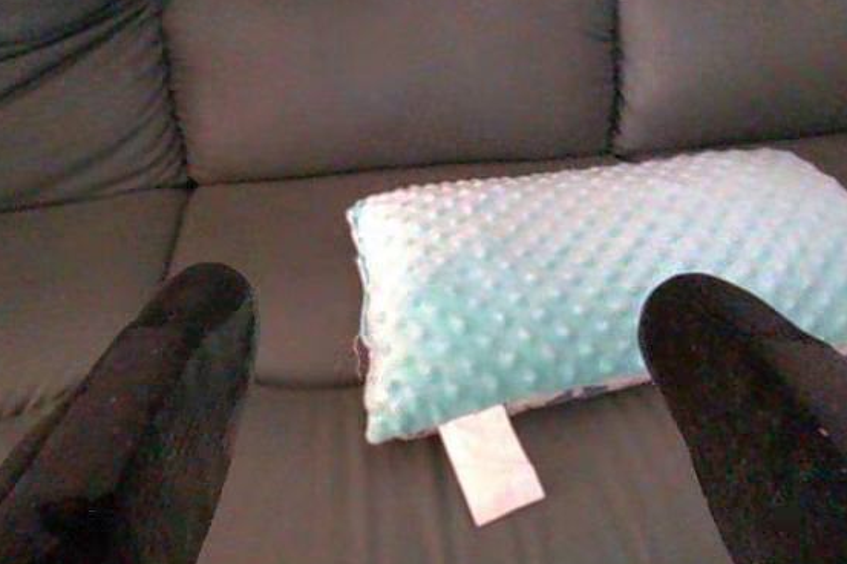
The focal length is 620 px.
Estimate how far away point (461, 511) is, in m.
0.396
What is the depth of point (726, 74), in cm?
72.9
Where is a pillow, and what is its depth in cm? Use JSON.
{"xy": [507, 285], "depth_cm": 43.3}
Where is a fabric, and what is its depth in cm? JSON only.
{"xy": [334, 59], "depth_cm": 68.8}
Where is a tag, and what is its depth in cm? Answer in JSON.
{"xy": [493, 469], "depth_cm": 40.1}
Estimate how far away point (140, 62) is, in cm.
69.7
